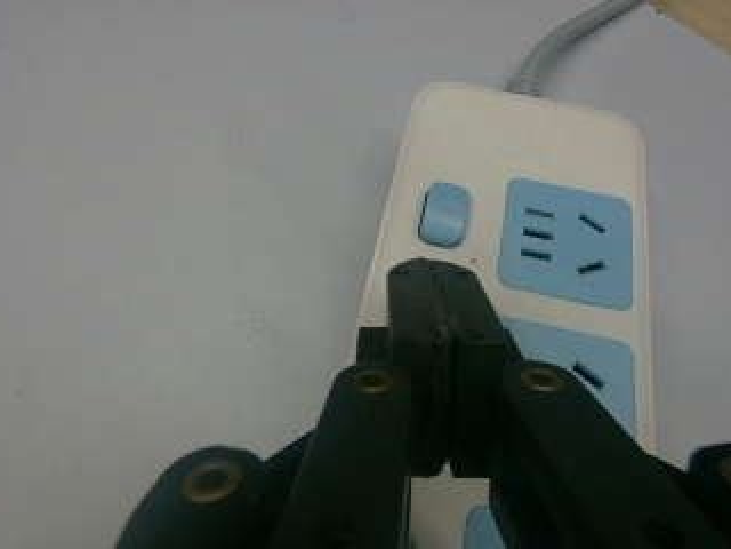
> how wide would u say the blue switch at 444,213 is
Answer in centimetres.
approx. 1.1 centimetres
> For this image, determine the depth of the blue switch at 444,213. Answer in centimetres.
approx. 12.9 centimetres
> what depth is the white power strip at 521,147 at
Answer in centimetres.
approx. 14.2 centimetres
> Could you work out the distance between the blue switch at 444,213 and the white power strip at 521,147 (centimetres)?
approx. 3.4 centimetres
